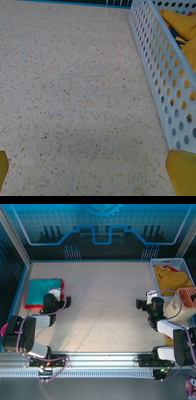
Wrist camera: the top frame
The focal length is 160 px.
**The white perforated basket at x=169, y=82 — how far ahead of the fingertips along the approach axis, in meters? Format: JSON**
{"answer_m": 0.099}

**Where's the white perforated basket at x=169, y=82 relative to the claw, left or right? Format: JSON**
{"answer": "right"}

